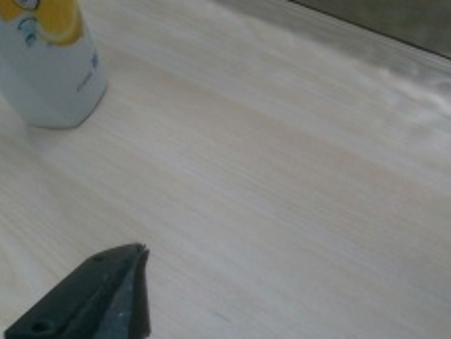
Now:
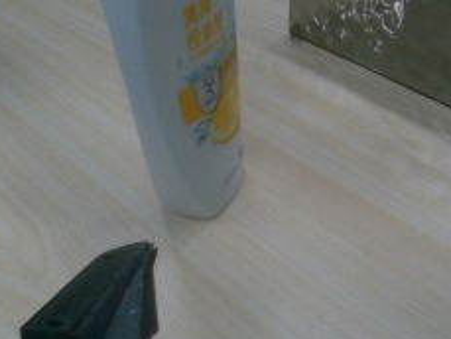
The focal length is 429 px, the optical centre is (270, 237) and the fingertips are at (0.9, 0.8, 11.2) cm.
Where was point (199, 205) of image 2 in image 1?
[58, 116]
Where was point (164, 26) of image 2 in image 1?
out of view
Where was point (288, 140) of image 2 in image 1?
[152, 52]
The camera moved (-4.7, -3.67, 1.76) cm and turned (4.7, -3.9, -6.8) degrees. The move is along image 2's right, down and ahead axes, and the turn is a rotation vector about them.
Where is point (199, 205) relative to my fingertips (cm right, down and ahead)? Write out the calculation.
In image 1: (58, 116)
Lens distortion: small
Corrected for the turn = (58, 116) rotated by (-4.7, 3.9, 6.8) degrees = (110, 135)
Parallax in x = 110 - 199 = -89 px
Pixels from centre = 110 - 270 = -160 px
Depth = (focal length * move right - pixels from centre * move ahead) / parallax = (429 * (-4.7) - (-160) * 1.76) / (-89) = (-2016.3 - (-281.6)) / (-89) = -1734.7 / (-89) = 19.5 cm
Right of the camera = (x - centre x) * depth / focal length = (199 - 270) * 19.5 / 429 = -3.2 cm
Down from the camera = (y - centre y) * depth / focal length = (205 - 237) * 19.5 / 429 = -1.5 cm
Offset = (right, down, depth) - fingertips = (-3.2, -1.5, 19.5) - (0.9, 0.8, 11.2) = (-4.1, -2.3, 8.3) cm
Would the fingertips close on that exact spot? no
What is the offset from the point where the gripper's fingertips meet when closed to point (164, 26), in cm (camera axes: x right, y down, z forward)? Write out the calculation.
In image 1: out of view, so can't triangulate
Depth ~ 12.4 cm
Right of the camera = (x - centre x) * depth / focal length = (164 - 270) * 12.4 / 429 = -3.1 cm
Down from the camera = (y - centre y) * depth / focal length = (26 - 237) * 12.4 / 429 = -6.1 cm
Offset = (right, down, depth) - fingertips = (-3.1, -6.1, 12.4) - (0.9, 0.8, 11.2) = (-4.0, -6.9, 1.2) cm
Would the fingertips close on that exact spot? no
